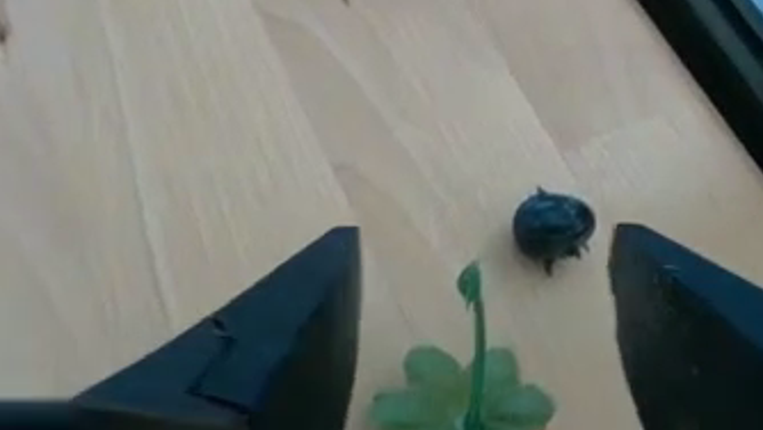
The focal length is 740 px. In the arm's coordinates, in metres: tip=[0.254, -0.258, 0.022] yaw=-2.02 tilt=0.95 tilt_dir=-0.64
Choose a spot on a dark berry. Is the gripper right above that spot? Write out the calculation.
Dark berry: pixel (549, 225)
Spot straight below the gripper: (422, 327)
Gap right in the picture: about 0.022 m
Gap up in the picture: about 0.018 m
Picture right, in the arm's axes = (cos(yaw), sin(yaw)) = (cos(-2.02), sin(-2.02)) = (-0.434, -0.901)
Picture up, in the arm's axes = (-sin(yaw), cos(yaw)) = (0.901, -0.434)
Move = gap right * picture right + gap up * picture up = 0.022 * (-0.434, -0.901) + 0.018 * (0.901, -0.434) = (0.007, -0.028) m
Goal = tip + move = (0.254, -0.258) + (0.007, -0.028) = (0.261, -0.286) m
Distance to move = sqrt(0.007^2 + (-0.028)^2) = 0.029 m
Lined up (within 0.02 m)? 0.029 >= 0.02, so no
